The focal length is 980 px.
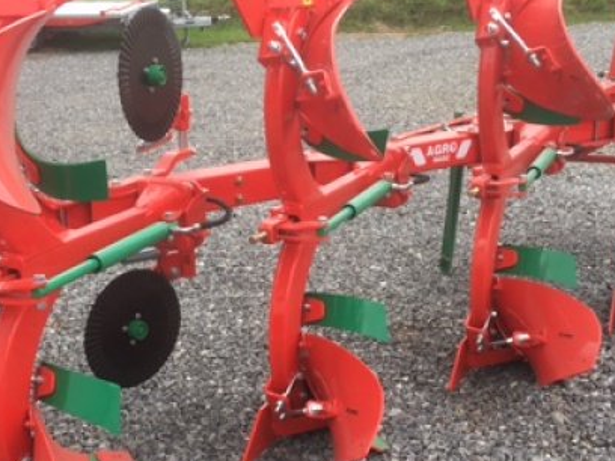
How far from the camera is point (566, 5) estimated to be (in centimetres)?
1912

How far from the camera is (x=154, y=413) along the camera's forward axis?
3.75m

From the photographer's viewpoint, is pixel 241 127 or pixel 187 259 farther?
pixel 241 127

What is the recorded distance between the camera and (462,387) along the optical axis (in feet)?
13.1

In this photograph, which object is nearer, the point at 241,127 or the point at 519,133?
the point at 519,133

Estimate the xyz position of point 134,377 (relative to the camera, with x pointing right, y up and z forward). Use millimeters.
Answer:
(-674, -574, 3785)

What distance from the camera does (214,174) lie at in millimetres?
3515

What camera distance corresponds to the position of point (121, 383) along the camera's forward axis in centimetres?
378

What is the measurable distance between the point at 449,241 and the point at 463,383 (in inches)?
54.7

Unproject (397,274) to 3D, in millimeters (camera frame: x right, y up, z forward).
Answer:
(493, -246, 5394)

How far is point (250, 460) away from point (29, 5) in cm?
166

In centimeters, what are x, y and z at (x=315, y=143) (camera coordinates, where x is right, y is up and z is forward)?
(3, 29, 328)

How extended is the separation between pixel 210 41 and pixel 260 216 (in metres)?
11.0

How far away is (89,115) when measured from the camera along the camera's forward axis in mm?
10735

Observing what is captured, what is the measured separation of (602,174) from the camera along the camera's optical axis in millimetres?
7685

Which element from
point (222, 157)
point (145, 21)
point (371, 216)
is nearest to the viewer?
point (145, 21)

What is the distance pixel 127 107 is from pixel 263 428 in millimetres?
1182

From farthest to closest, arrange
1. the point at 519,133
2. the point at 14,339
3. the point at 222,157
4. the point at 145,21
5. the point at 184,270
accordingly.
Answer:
the point at 222,157 → the point at 519,133 → the point at 184,270 → the point at 145,21 → the point at 14,339

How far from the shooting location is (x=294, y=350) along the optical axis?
10.8ft

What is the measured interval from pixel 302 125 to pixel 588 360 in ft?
4.95

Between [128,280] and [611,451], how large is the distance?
6.09 ft

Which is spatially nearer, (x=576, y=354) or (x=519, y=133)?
(x=576, y=354)

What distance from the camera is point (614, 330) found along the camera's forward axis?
178 inches
